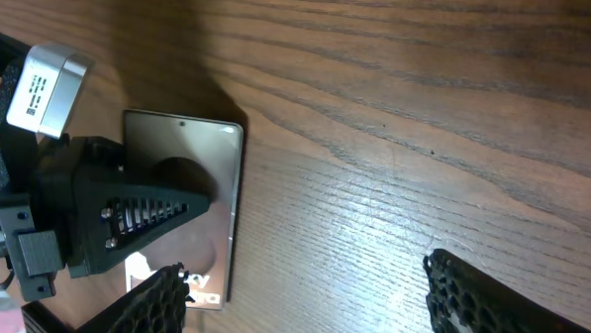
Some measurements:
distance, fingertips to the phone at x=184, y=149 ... 15.0 centimeters
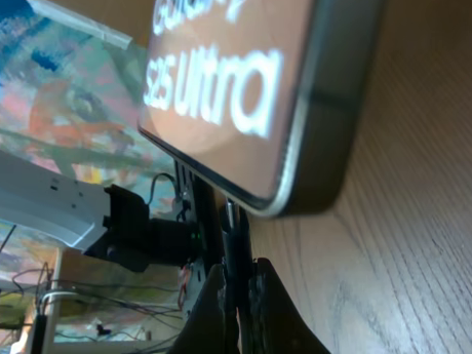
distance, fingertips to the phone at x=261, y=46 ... 7.3 centimeters
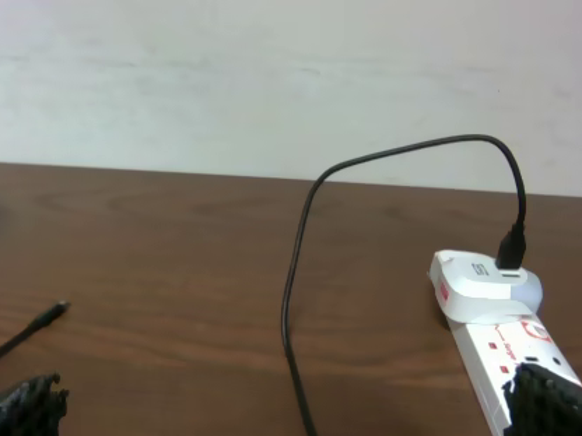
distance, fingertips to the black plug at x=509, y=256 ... 31.3 centimeters
